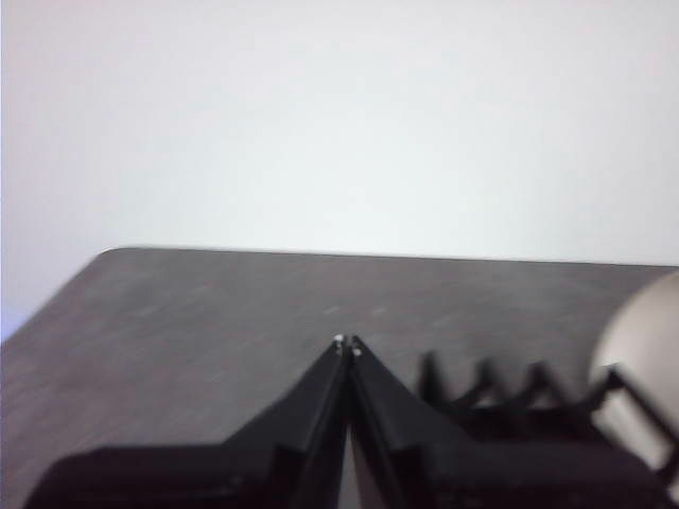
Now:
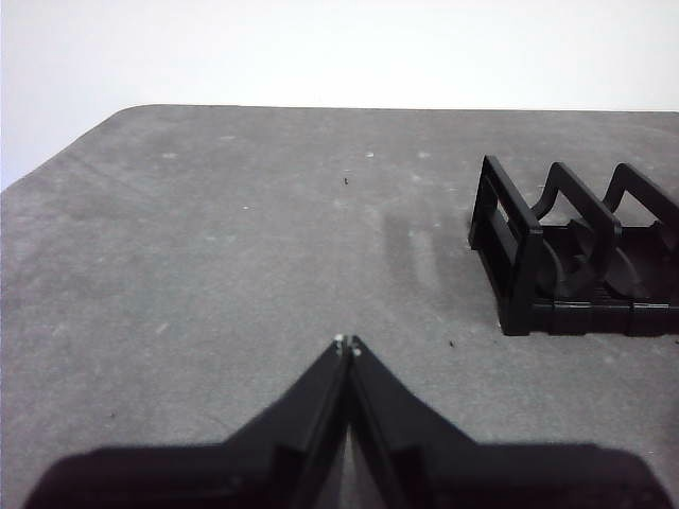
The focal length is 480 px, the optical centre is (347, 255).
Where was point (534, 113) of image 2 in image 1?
[475, 263]
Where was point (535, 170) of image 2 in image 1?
[472, 330]
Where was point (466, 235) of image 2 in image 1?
hidden
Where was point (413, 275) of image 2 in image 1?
hidden
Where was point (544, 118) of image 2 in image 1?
[484, 268]
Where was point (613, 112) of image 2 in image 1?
[543, 263]
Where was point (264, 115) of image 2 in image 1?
[237, 258]
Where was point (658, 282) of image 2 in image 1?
hidden
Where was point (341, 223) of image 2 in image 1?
hidden
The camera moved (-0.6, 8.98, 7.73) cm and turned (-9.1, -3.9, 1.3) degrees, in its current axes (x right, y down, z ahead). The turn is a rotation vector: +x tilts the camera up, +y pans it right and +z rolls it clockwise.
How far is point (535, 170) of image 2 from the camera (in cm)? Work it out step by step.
Match in image 1: (472, 330)
Lens distortion: small
Corrected for the turn = (472, 330) rotated by (9.1, 3.9, -1.3) degrees = (507, 251)
Disparity in y = 251 - 170 = 81 px
Pixels from centre = 251 - 255 = -4 px
Depth = (focal length * move down - pixels from centre * move ahead) / disparity = (480 * 8.98 - (-4) * 7.73) / 81 = (4310.4 - (-30.92)) / 81 = 4341.32 / 81 = 53.6 cm
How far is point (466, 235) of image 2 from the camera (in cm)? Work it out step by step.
Match in image 1: hidden, so can't triangulate
Depth by eye ~ 41.7 cm
